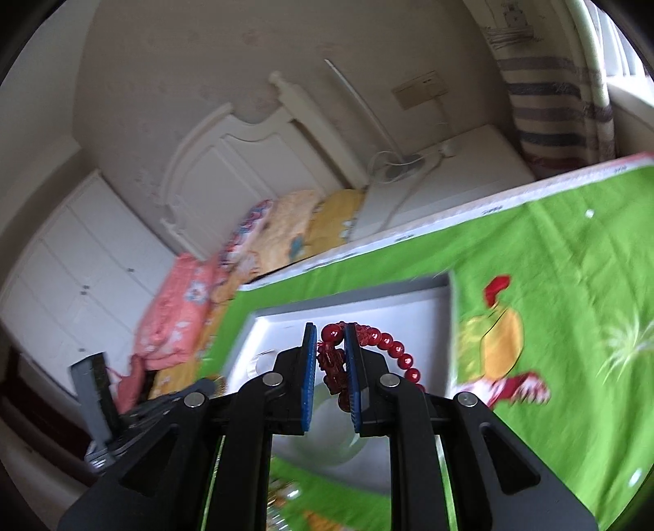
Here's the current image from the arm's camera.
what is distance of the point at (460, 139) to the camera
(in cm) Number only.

67.6

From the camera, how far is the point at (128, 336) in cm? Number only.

161.2

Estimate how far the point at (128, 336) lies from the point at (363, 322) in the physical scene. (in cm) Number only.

229.4

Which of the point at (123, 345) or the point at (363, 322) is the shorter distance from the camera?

point at (363, 322)

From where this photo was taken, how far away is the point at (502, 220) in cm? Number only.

21.6

